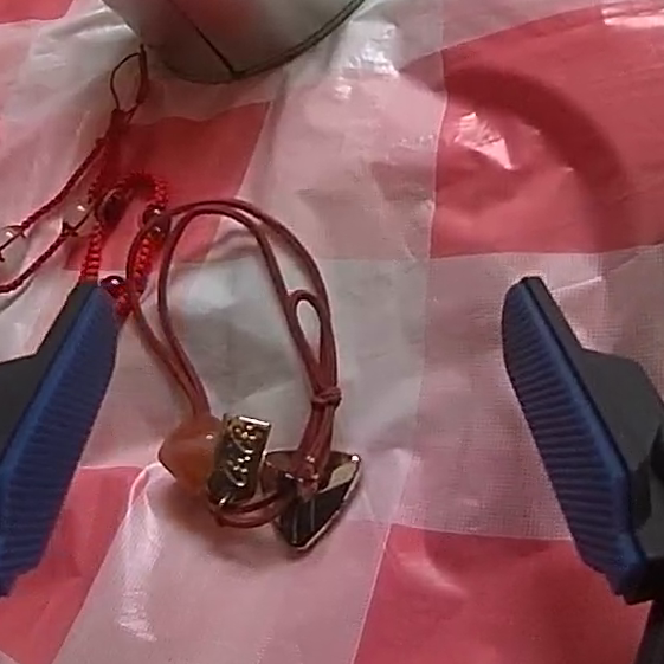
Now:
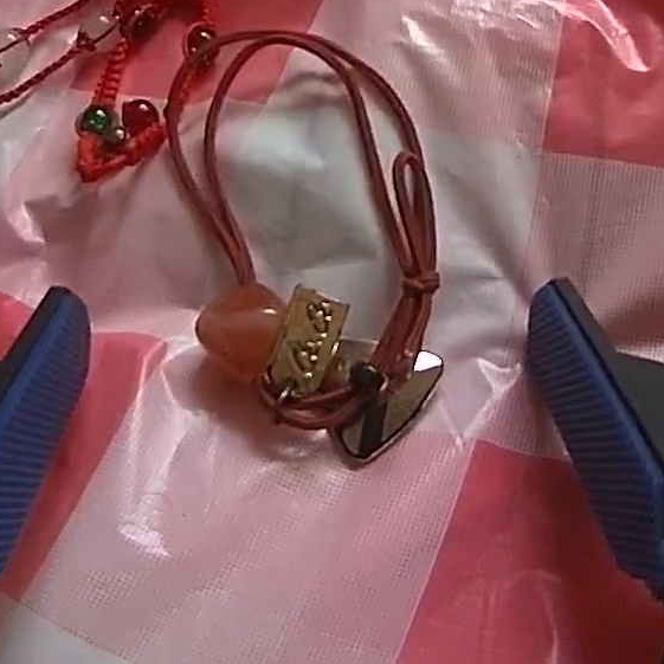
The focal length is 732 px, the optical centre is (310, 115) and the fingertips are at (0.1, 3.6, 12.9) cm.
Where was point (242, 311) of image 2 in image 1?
[190, 438]
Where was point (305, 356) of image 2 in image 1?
[238, 470]
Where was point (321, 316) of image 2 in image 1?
[247, 436]
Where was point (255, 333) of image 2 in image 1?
[198, 455]
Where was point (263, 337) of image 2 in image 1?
[204, 458]
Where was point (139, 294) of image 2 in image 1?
[125, 433]
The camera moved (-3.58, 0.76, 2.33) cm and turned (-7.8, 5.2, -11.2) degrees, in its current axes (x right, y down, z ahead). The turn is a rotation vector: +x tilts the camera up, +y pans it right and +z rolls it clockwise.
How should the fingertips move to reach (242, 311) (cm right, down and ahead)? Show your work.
In image 1: (190, 438)
Lens distortion: too large to triangulate
Depth ≈ 11.6 cm
Right of the camera = (x - centre x) × depth / focal length = (242 - 310) × 11.6 / 732 = -1.1 cm
Down from the camera = (y - centre y) × depth / focal length = (311 - 115) × 11.6 / 732 = 3.1 cm
Offset = (right, down, depth) - fingertips = (-1.1, 3.1, 11.6) - (0.1, 3.6, 12.9) = (-1.2, -0.5, -1.3) cm
If I closed now, would that point be between the fingertips? yes
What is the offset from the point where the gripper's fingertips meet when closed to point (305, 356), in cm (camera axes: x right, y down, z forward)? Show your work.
In image 1: (238, 470)
Lens distortion: significant, but it mostly cancels in the depth
Without the rotation = (238, 470) rotated by (7.8, -5.2, 11.2) degrees = (120, 333)
Disparity in x = 120 - 305 = -185 px
Pixels from centre = 120 - 310 = -190 px
Depth = (focal length × move right - pixels from centre × move ahead) / disparity = (732 × (-3.58) - (-190) × 2.33) / (-185) = (-2620.56 - (-442.7)) / (-185) = -2177.86 / (-185) = 11.8 cm
Right of the camera = (x - centre x) × depth / focal length = (305 - 310) × 11.8 / 732 = -0.1 cm
Down from the camera = (y - centre y) × depth / focal length = (356 - 115) × 11.8 / 732 = 3.9 cm
Offset = (right, down, depth) - fingertips = (-0.1, 3.9, 11.8) - (0.1, 3.6, 12.9) = (-0.2, 0.3, -1.1) cm
If I closed now, would that point be between the fingertips? yes
